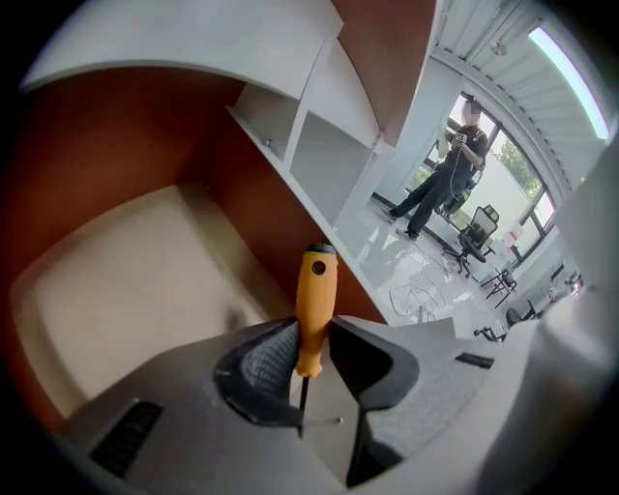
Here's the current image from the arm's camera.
Comparing how far the screwdriver @ (x=313, y=307) and the point at (x=316, y=167) are from the camera, the nearer is the screwdriver @ (x=313, y=307).
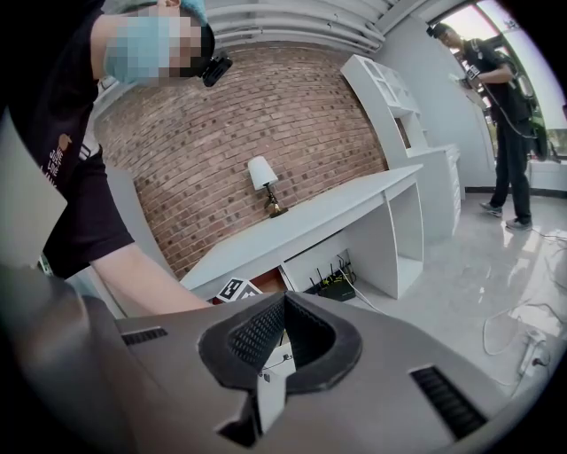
Comparing how far the lamp @ (x=267, y=184) and the point at (x=322, y=155) are from the camera, the nearer is the lamp @ (x=267, y=184).
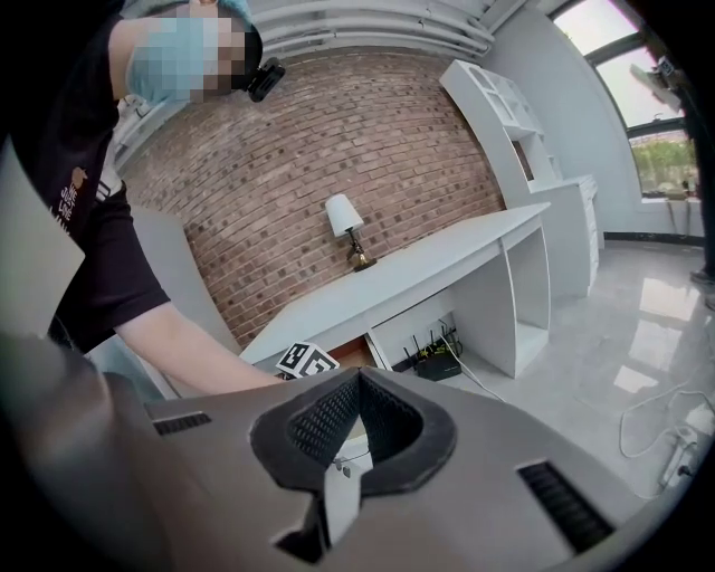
Comparing how far the point at (x=495, y=380) and the router @ (x=436, y=361) are from the camera, the nearer is the point at (x=495, y=380).
